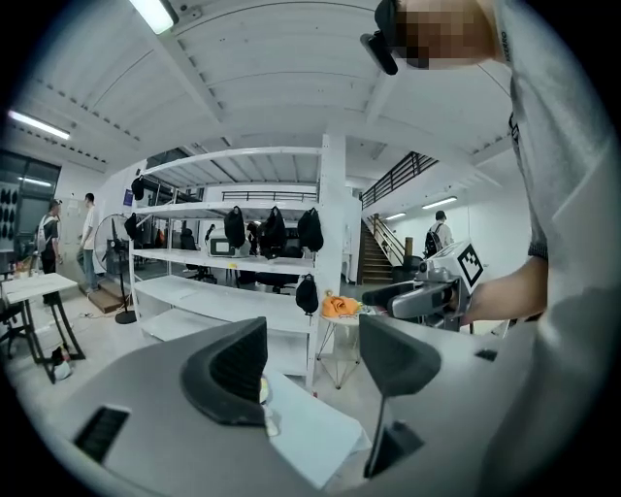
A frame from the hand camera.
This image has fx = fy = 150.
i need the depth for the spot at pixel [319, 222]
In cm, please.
87.0 cm, roughly.
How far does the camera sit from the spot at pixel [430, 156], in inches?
The depth is 58.7 in.
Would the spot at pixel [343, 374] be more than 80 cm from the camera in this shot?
Yes.
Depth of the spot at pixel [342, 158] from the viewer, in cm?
Close to 140.1 cm.
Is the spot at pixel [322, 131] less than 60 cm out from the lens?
No.
